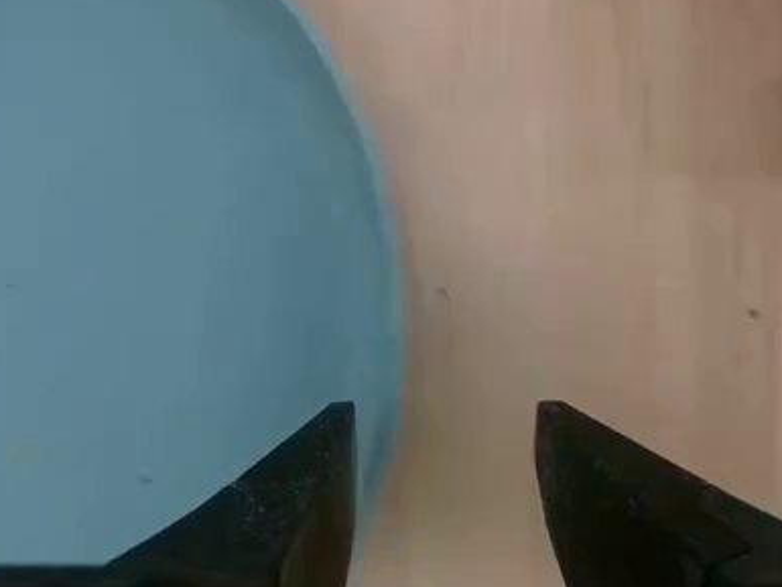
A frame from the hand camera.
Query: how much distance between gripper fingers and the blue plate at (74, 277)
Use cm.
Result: 9 cm
